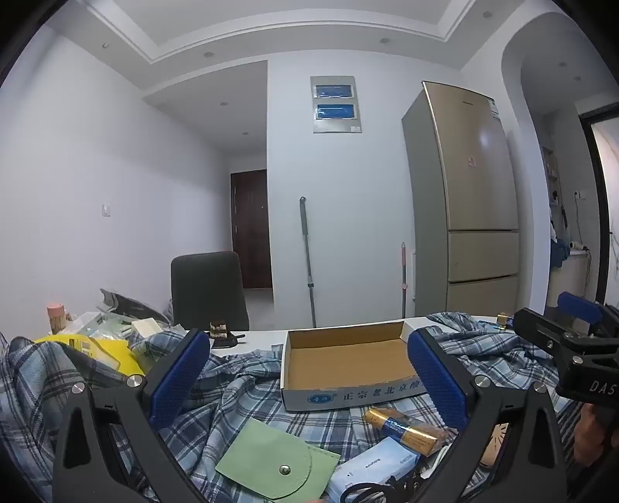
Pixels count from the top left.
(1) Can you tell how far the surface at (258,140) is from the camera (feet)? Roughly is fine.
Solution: In camera coordinates, the surface at (258,140) has a depth of 11 feet.
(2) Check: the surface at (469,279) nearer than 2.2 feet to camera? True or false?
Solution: false
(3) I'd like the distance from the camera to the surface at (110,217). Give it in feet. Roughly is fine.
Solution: The depth at the surface at (110,217) is 4 feet.
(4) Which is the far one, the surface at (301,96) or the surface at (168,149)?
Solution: Of the surface at (301,96) and the surface at (168,149), the more distant from the viewpoint is the surface at (168,149).
